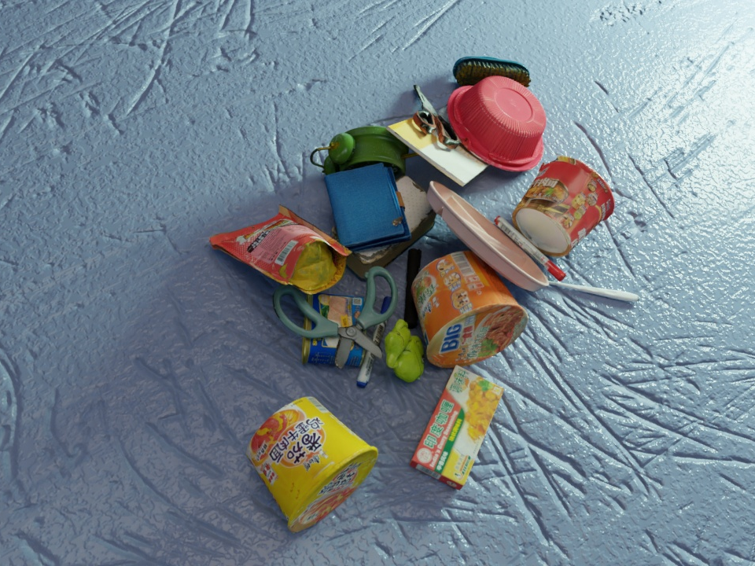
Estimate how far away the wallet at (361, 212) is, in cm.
105.6
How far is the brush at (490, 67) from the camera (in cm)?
131.6
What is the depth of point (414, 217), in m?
1.076
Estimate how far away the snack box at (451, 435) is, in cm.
98.9
